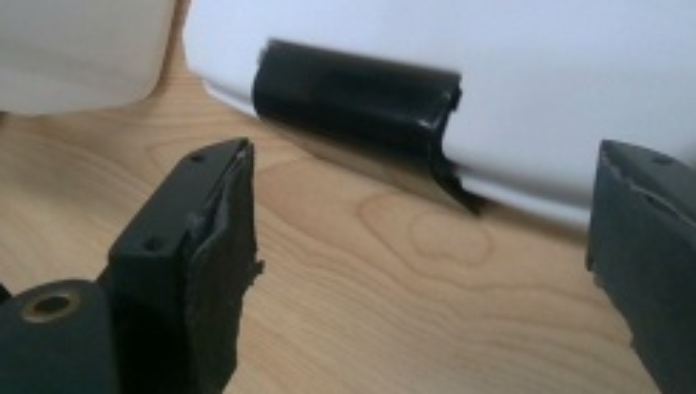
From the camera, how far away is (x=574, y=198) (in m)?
0.11

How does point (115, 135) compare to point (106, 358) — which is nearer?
point (106, 358)

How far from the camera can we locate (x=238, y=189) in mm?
91

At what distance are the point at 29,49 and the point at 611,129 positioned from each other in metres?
0.20

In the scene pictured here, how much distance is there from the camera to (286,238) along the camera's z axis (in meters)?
0.20

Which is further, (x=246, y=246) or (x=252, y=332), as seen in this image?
(x=252, y=332)

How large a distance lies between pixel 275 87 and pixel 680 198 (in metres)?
0.11

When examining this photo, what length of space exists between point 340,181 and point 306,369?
5.6 centimetres

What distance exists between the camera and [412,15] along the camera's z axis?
5.45 inches

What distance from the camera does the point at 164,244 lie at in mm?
73

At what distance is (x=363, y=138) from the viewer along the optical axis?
0.473 ft

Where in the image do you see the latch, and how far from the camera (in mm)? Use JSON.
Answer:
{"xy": [360, 98], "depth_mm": 144}

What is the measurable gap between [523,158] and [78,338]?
0.269ft

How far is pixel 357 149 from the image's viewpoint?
0.490ft

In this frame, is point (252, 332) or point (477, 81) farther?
point (252, 332)

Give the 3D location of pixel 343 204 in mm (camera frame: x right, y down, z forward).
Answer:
(-1, 2, 185)

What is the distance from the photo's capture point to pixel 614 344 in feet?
0.42

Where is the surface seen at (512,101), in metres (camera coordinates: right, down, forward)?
(0.032, -0.019, 0.119)
